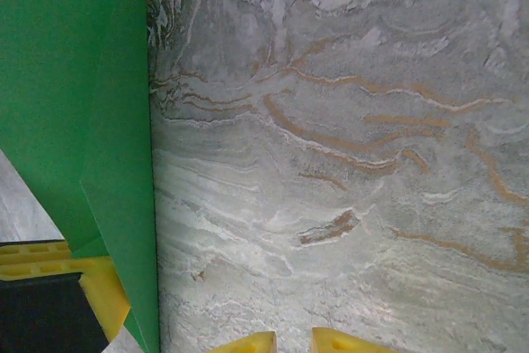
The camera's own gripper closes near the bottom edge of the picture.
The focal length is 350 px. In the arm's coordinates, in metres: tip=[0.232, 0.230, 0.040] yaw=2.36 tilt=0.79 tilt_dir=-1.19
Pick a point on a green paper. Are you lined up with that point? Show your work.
Green paper: at (105, 208)
Going straight down, the gripper lands at: (350, 313)
Error right in the image ≈ -0.105 m
Error up in the image ≈ 0.029 m
Image right, in the arm's axes = (cos(yaw), sin(yaw)) = (cos(2.36), sin(2.36)) = (-0.710, 0.704)
Image up, in the arm's axes = (-sin(yaw), cos(yaw)) = (-0.704, -0.710)
Move = error right × image right + error up × image up = -0.105 × (-0.710, 0.704) + 0.029 × (-0.704, -0.710) = (0.054, -0.095) m
Target = tip + move = (0.232, 0.230) + (0.054, -0.095) = (0.286, 0.135) m
Length of the move = √(0.054² + (-0.095)²) = 0.109 m
Lined up (within 0.02 m)? 0.109 ≥ 0.02, so no
